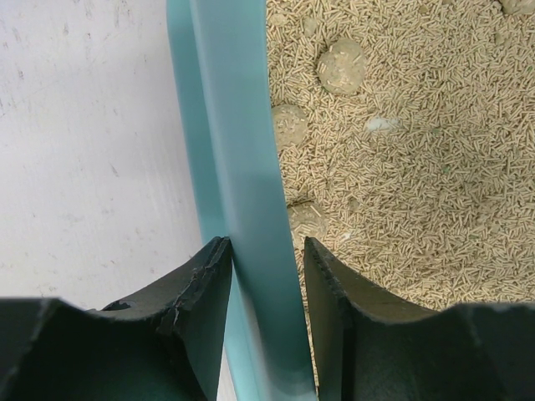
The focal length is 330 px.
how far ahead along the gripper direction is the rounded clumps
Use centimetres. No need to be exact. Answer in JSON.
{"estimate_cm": 12}
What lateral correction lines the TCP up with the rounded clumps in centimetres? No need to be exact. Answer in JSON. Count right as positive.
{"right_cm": 4}
